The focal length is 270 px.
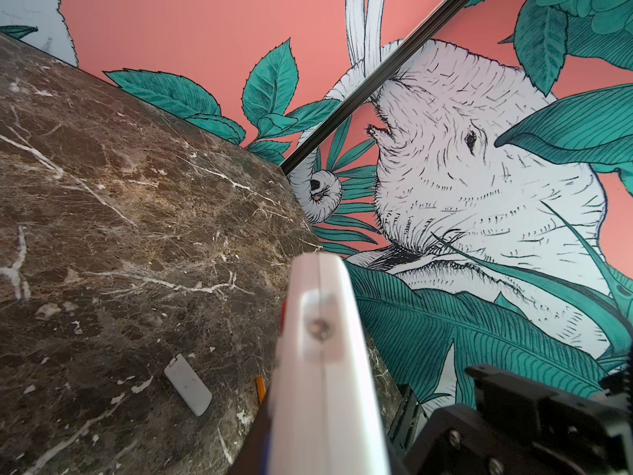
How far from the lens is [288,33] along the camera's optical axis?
0.58m

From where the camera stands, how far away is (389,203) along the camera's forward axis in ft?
2.55

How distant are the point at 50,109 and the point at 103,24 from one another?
0.607ft

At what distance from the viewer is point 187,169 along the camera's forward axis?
489mm

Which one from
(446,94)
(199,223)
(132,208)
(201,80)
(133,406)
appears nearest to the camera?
(133,406)

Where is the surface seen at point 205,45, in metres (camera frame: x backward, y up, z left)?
(-0.518, 0.359, 0.222)

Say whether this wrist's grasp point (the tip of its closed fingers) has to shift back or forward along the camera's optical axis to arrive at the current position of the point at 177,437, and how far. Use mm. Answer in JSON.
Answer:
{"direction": "back", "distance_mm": 19}

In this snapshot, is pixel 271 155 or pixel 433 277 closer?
pixel 433 277

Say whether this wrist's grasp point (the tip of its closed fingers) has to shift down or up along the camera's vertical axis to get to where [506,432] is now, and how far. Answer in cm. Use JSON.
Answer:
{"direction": "down", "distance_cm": 4.0}

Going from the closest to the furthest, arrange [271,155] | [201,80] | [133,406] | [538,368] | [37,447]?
[37,447]
[133,406]
[201,80]
[538,368]
[271,155]

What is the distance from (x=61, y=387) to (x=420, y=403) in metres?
0.75

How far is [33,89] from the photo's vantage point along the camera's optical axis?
328 mm

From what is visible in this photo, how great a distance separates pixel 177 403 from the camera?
3.05 inches

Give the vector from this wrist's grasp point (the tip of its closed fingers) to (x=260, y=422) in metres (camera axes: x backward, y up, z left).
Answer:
(0.042, 0.014, 0.009)

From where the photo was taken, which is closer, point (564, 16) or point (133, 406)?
point (133, 406)

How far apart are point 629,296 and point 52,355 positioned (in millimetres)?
897

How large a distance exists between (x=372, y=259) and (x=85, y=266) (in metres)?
0.66

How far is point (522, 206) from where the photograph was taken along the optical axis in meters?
0.62

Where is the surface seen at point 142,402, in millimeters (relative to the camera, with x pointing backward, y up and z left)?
(-251, -144, 163)

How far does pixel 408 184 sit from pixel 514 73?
0.34 m

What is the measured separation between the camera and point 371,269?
2.606ft

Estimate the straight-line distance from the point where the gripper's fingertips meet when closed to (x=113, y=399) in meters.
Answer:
0.24

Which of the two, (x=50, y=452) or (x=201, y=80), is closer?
(x=50, y=452)

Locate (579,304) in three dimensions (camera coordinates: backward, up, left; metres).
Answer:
(-0.575, -0.131, -0.557)

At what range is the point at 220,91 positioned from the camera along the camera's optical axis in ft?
1.99

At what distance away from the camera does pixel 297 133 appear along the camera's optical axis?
2.792 ft

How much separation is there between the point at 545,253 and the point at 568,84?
0.35m
